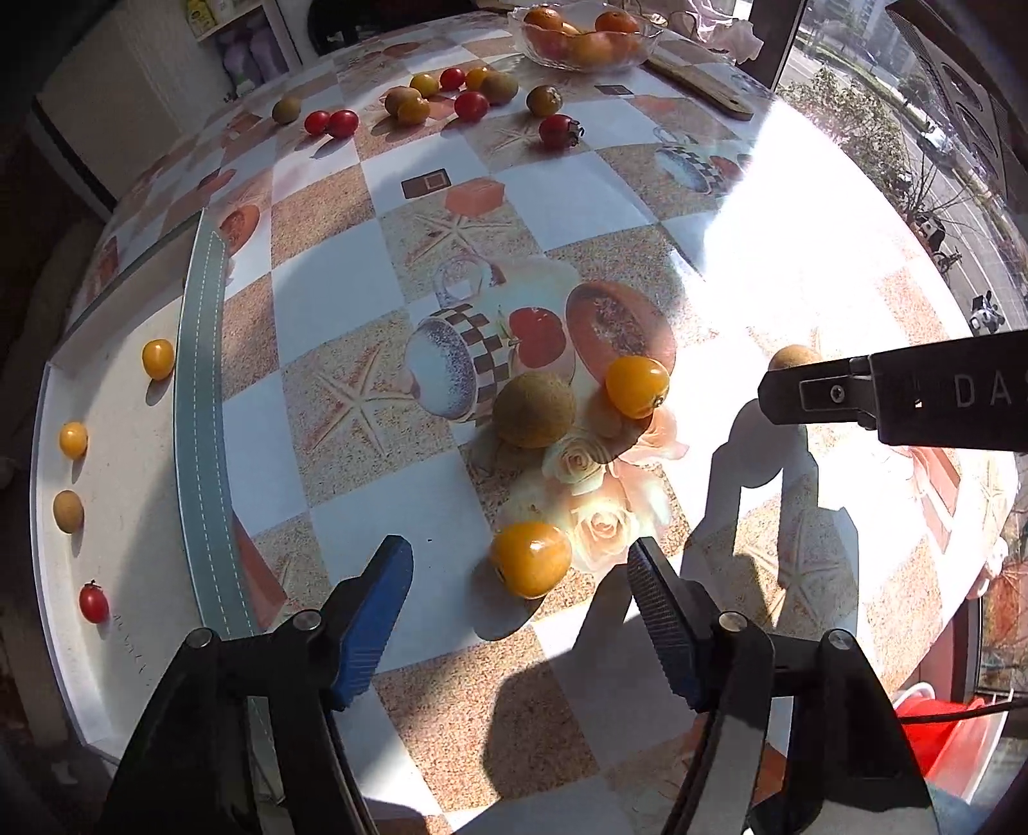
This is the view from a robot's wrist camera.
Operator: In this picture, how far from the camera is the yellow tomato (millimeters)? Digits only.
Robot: 107
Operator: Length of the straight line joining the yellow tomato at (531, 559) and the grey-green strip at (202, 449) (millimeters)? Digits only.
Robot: 136
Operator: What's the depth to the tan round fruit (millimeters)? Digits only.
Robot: 118
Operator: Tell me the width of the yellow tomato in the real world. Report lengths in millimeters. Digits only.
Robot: 23
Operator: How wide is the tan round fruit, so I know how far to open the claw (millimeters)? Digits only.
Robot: 24
